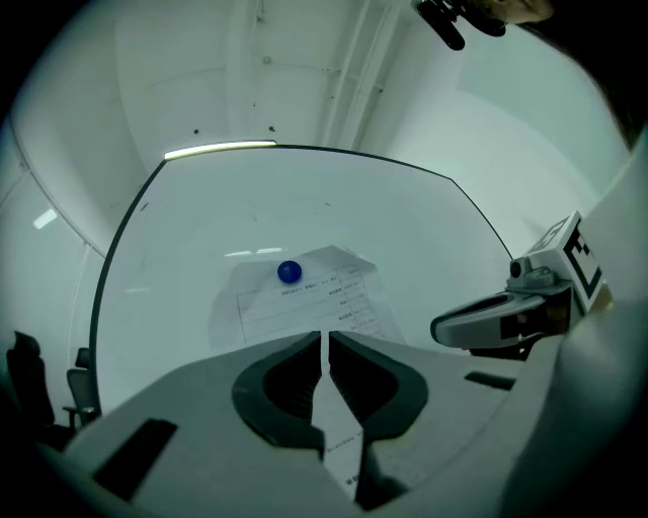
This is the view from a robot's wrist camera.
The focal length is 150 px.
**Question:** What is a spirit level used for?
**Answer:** A spirit level is used to check whether a surface is perfectly horizontal or vertical.

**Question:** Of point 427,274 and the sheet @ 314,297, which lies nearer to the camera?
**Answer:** It's the sheet @ 314,297.

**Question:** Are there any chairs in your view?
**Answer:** Yes, there are dark chairs at the lower left.

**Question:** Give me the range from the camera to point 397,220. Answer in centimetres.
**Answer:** It's about 28.4 cm away.

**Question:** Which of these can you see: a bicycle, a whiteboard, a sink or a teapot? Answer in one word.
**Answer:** Whiteboard

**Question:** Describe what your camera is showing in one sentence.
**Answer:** A gripper with dark fingers faces a white board where a printed sheet of paper is held by a round blue magnet, with black chairs off to the left and a device bearing a black-and-white marker on the right.

